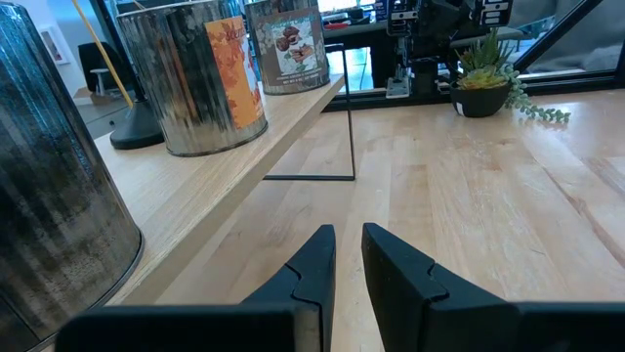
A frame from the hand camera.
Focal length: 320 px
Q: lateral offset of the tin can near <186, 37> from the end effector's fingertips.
About 8.1 cm left.

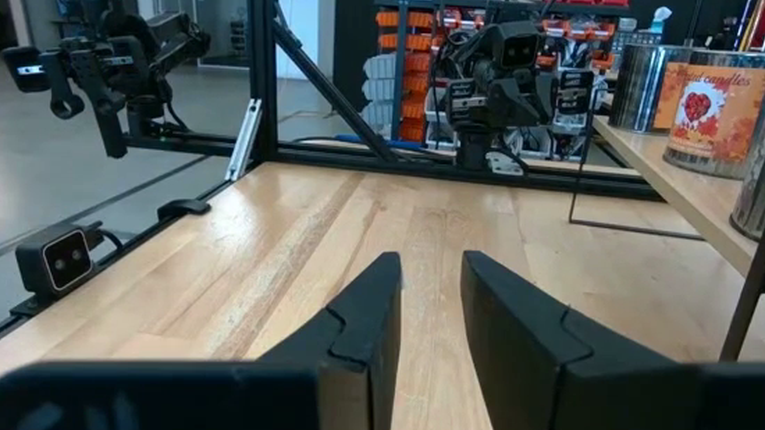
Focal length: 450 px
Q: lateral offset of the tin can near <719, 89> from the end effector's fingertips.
About 23.0 cm right.

